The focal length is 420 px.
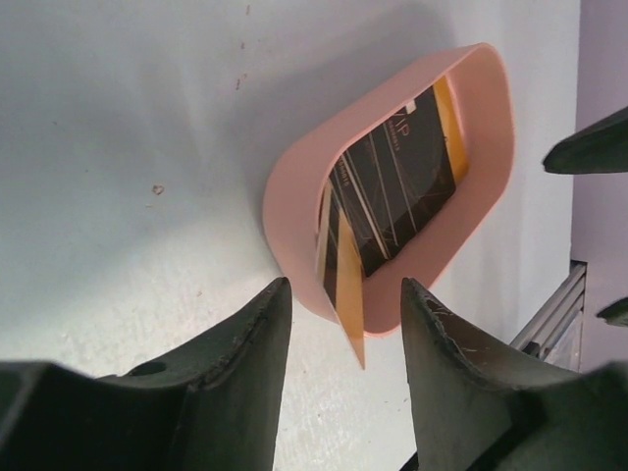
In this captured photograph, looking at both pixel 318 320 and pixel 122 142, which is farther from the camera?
pixel 318 320

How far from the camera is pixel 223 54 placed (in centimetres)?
17.6

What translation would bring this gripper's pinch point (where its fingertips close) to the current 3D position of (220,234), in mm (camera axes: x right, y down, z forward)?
(-51, -19, 37)

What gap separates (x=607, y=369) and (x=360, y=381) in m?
0.248

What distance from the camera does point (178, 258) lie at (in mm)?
175

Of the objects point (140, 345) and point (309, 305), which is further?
point (309, 305)

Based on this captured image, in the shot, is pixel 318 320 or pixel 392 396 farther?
pixel 392 396

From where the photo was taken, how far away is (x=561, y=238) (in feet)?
1.692

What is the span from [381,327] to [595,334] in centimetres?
60.5

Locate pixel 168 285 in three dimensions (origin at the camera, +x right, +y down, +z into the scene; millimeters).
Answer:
(-58, 20, 173)

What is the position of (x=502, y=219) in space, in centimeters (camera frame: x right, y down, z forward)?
(17.9, -1.5, 38.6)

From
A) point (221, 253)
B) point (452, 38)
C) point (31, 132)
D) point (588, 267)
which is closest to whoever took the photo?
point (31, 132)

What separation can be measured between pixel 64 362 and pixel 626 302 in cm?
18.5

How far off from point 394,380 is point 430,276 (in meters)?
0.102

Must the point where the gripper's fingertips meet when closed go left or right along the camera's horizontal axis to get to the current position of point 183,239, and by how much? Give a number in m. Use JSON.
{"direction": "left", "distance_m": 0.063}

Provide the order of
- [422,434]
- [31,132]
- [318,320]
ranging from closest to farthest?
[422,434]
[31,132]
[318,320]

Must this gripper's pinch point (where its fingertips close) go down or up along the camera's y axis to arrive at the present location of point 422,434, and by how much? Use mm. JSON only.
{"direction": "down", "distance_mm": 32}

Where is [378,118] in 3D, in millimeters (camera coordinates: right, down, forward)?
(28, -51, 182)

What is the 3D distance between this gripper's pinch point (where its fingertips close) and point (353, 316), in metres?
0.040

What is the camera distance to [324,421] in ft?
0.817

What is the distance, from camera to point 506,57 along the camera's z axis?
1.142ft

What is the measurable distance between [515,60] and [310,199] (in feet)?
0.992

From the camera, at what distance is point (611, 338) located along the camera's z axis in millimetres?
614

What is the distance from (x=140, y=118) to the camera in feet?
0.520

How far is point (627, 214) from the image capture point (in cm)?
54.5

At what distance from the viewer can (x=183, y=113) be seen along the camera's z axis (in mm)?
169

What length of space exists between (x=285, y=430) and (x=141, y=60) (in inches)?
7.40
